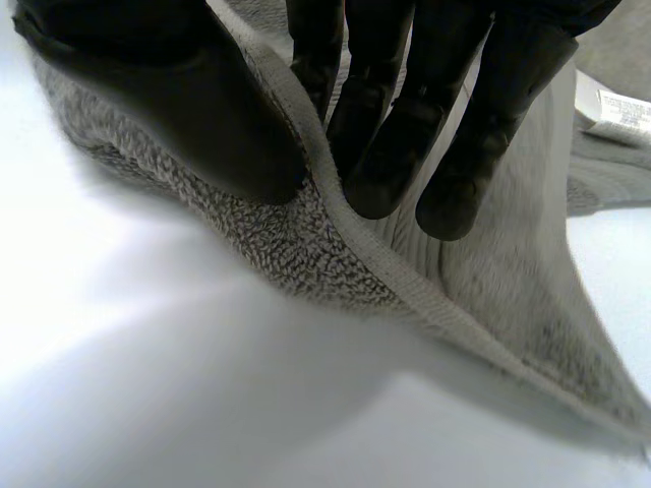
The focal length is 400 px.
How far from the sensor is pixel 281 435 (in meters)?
0.15

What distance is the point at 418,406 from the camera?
6.50 inches

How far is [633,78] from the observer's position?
0.51 m

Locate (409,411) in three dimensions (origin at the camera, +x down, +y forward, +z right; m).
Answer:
(0.070, 0.163, 0.036)

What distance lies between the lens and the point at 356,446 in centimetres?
15.1

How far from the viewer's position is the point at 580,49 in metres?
0.54

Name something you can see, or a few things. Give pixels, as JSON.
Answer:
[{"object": "label", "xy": [620, 107]}]

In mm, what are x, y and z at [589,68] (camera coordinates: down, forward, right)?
(-235, 541, 365)

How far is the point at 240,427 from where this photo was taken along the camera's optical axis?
147mm

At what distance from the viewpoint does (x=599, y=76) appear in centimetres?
53.6

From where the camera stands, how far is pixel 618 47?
51.3cm
